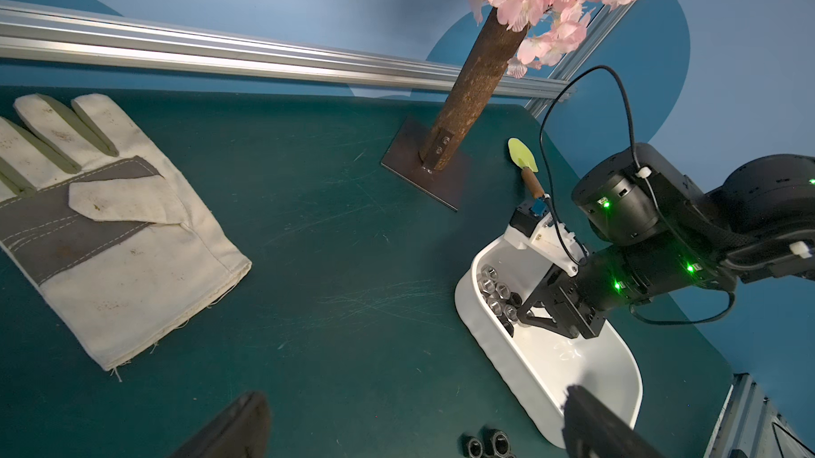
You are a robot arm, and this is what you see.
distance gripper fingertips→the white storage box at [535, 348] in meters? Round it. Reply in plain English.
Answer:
Around 0.36m to the white storage box at [535, 348].
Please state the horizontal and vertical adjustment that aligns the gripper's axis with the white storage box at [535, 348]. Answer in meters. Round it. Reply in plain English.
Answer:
Move the gripper 0.16m to the right and 0.24m down.
